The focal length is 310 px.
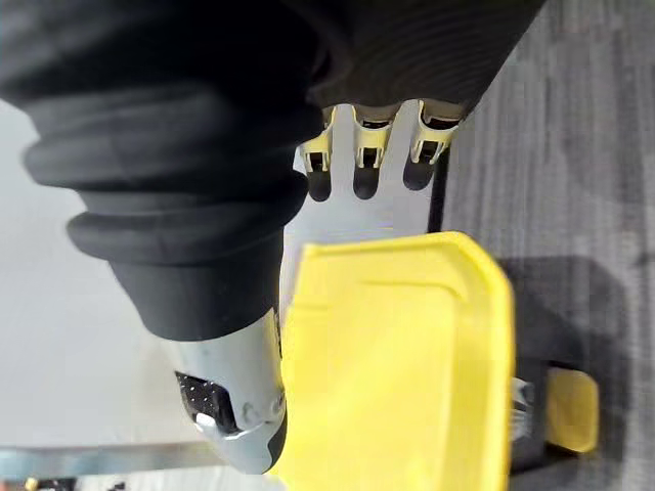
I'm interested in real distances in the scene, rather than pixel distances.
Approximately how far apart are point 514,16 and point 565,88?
2.497 ft

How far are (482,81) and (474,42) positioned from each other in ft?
0.061

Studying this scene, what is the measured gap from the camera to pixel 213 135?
0.044m

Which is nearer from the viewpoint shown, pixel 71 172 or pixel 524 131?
pixel 71 172

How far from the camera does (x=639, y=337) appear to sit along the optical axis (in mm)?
431

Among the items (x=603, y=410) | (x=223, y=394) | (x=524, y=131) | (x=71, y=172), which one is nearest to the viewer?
(x=71, y=172)

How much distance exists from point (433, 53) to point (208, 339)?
0.075 metres

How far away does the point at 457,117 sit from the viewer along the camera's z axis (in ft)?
0.367

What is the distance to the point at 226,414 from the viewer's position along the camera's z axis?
0.072 metres

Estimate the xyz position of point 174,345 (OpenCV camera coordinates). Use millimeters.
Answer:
(-30, 18, 63)

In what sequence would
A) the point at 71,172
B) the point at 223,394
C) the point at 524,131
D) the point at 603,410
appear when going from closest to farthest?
the point at 71,172, the point at 223,394, the point at 603,410, the point at 524,131

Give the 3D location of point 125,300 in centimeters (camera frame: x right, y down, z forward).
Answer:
(-26.7, 6.0, 42.3)

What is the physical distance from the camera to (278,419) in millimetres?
83

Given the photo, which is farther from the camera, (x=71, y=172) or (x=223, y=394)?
(x=223, y=394)

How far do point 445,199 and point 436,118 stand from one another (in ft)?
2.185

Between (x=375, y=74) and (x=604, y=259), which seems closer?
(x=375, y=74)

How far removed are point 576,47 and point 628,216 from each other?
37.9 centimetres

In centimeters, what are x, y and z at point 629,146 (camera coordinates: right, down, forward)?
(52.0, -18.4, 50.6)

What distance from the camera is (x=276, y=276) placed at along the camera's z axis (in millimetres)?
69

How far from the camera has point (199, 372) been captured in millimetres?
66

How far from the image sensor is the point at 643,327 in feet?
1.412

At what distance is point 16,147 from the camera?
1.191ft

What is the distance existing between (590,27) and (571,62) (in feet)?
0.264
